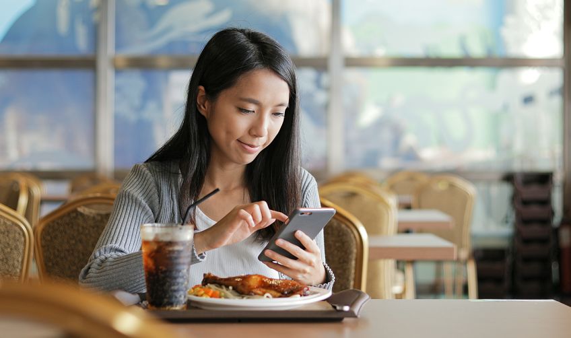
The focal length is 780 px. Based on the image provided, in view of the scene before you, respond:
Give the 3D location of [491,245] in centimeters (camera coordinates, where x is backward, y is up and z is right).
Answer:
(-657, -64, 173)

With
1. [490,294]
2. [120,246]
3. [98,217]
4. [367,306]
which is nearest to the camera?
[367,306]

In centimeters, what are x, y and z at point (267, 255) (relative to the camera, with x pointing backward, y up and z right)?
(-136, -15, -3)

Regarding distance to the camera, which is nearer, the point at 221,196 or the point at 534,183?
the point at 221,196

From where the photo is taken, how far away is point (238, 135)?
1687mm

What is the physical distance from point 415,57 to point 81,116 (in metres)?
2.93

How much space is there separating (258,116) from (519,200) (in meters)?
5.02

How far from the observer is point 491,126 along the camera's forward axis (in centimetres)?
668

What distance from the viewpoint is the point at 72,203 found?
2.04 meters

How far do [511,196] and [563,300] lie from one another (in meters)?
1.01

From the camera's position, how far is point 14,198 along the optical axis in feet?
14.2

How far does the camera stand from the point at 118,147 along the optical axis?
22.5ft

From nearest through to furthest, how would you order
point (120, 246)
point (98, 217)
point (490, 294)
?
point (120, 246) → point (98, 217) → point (490, 294)

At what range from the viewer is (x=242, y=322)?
1.14 meters

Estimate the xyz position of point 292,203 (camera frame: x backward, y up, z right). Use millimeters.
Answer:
(-1838, -80, 17)

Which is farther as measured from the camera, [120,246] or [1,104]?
[1,104]

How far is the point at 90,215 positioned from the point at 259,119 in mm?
637

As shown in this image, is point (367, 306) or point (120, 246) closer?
point (367, 306)

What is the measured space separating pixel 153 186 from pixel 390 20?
209 inches

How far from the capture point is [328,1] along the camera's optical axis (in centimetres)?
671

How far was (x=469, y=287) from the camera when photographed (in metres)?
5.04

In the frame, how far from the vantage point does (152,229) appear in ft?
3.72

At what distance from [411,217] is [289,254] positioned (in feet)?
8.75
